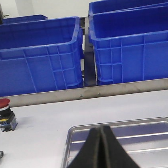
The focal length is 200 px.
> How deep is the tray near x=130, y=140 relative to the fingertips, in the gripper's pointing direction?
9.7 inches
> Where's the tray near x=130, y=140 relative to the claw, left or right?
Right
